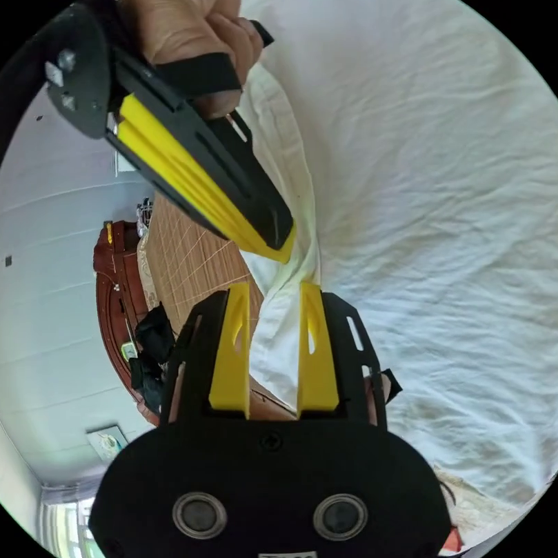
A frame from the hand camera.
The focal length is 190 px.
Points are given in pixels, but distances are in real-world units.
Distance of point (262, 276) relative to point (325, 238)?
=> 9.7 centimetres
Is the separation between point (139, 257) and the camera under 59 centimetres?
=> no
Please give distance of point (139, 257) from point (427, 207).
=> 186.5 centimetres
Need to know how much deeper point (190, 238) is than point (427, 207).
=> 35.8 centimetres
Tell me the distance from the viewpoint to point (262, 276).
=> 22.9 centimetres
